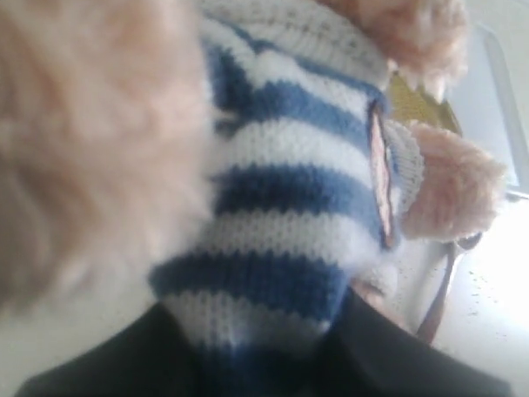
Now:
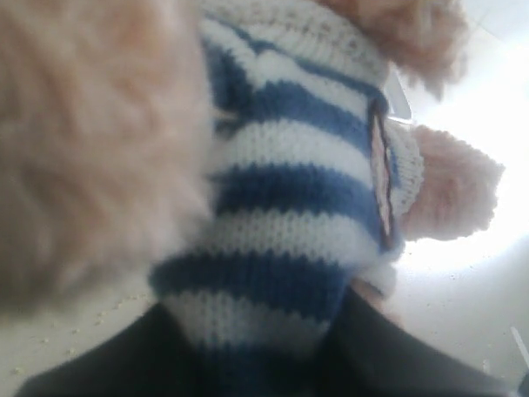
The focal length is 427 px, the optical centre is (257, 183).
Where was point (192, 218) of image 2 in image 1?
moved
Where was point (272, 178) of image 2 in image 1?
moved
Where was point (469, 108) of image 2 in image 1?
out of view
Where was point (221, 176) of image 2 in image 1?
moved
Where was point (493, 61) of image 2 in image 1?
out of view
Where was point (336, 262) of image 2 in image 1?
moved
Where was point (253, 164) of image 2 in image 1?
moved
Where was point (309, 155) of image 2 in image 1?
moved
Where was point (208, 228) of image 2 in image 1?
moved
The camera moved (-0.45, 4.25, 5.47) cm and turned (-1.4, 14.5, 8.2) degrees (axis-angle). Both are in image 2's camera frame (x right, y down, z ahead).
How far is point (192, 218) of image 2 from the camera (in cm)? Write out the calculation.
Same point in image 1: it moved, so can't triangulate
Depth ≈ 8.2 cm
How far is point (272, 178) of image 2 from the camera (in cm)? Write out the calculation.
Same point in image 1: it moved, so can't triangulate
Depth ≈ 8.1 cm
